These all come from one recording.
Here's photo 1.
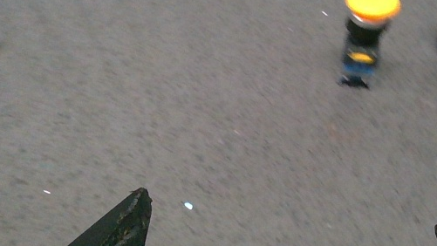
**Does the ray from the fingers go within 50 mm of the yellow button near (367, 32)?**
No.

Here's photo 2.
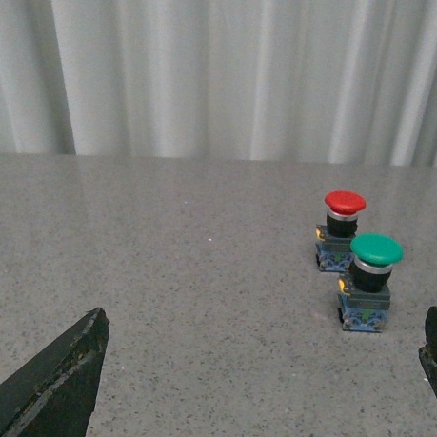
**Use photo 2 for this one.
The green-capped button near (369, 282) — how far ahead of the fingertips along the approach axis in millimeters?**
Approx. 144 mm.

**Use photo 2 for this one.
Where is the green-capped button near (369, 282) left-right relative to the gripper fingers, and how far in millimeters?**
Right by 96 mm.

